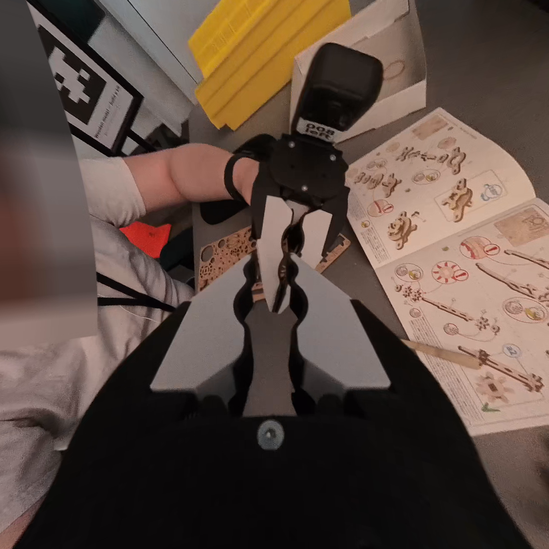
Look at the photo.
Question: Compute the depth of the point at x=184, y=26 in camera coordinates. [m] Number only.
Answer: 2.014

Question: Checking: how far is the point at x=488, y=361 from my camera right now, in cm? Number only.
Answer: 18.4

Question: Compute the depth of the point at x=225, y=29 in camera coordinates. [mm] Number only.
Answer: 484

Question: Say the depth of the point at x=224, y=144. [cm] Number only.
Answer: 49.3

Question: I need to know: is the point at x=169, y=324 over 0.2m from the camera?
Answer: No.

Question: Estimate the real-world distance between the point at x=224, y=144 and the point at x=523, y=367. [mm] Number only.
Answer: 557

